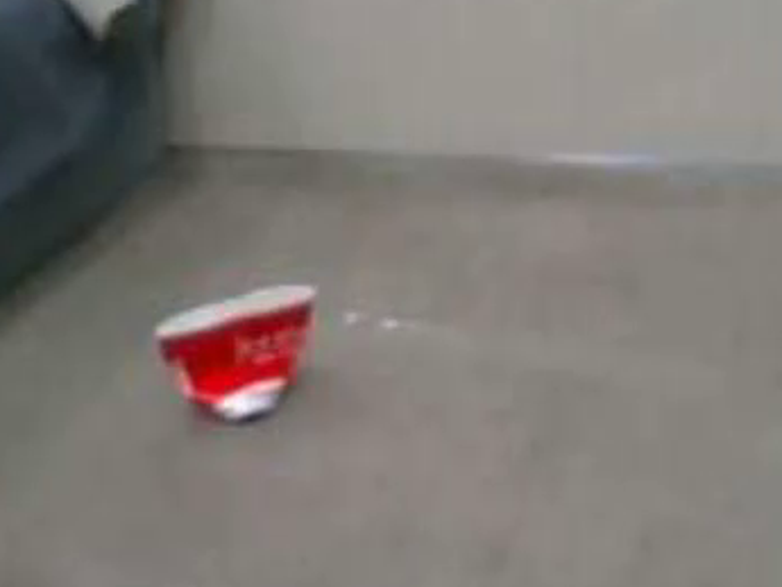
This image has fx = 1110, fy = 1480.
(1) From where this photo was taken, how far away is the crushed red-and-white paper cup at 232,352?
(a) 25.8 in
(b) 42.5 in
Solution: (b)
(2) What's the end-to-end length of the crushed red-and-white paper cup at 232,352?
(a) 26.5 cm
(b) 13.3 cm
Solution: (b)
